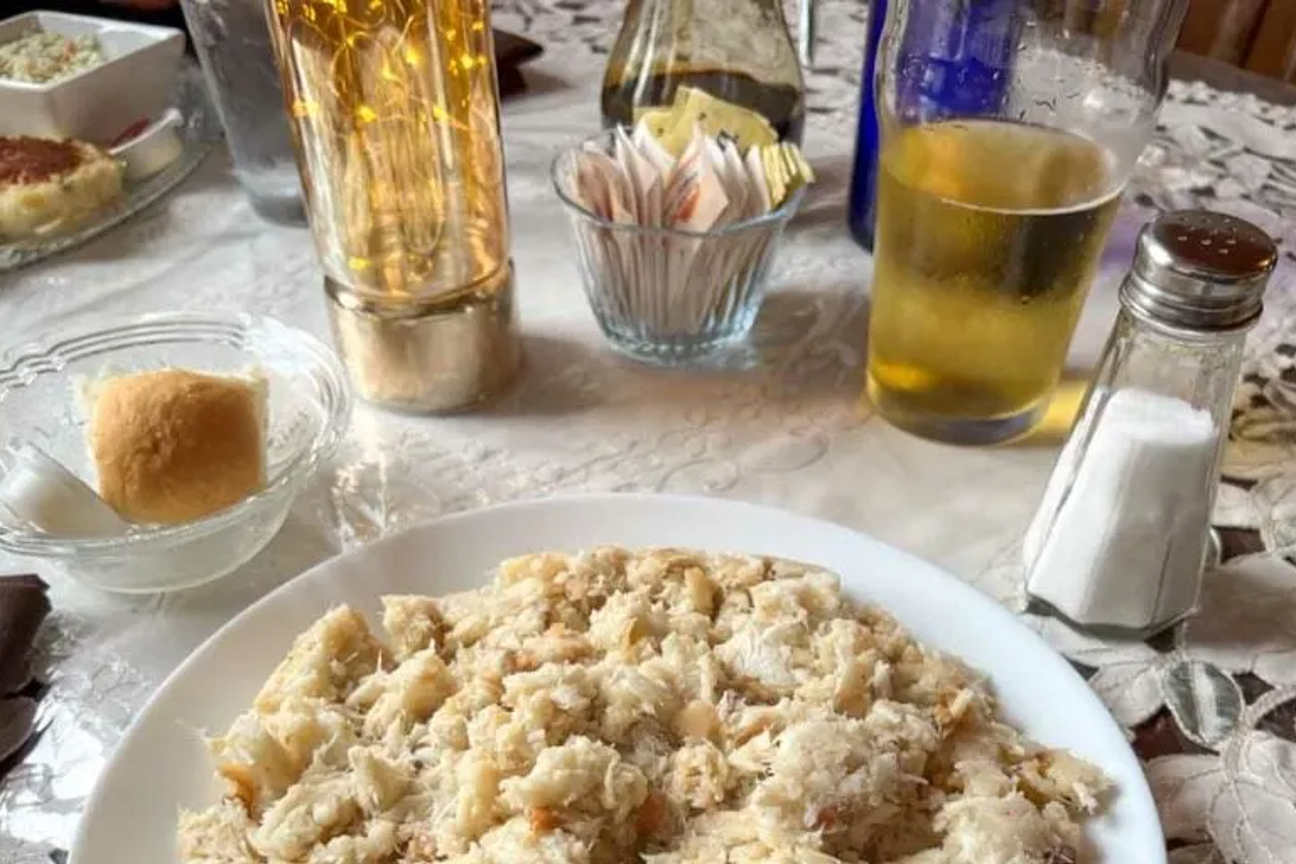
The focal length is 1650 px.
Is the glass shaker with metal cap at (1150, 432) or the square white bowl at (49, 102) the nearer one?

glass shaker with metal cap

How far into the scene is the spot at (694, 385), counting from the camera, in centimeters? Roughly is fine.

51

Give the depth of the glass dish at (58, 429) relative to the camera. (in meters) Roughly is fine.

0.47

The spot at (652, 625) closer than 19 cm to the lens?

No.

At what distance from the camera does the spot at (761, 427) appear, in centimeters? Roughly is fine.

50

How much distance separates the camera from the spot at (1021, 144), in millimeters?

455

